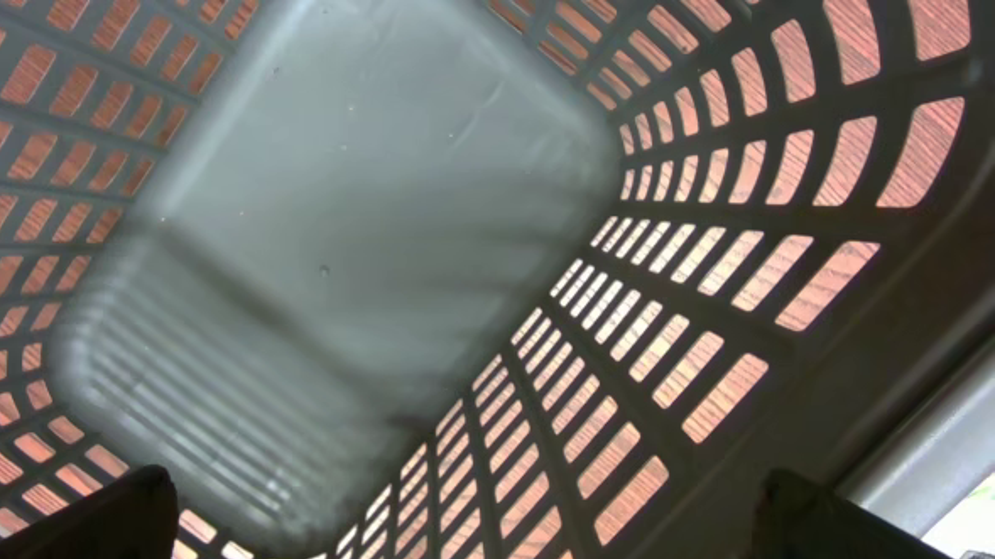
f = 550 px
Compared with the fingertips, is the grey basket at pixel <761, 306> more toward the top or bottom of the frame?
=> top
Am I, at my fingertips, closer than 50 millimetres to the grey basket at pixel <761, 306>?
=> no
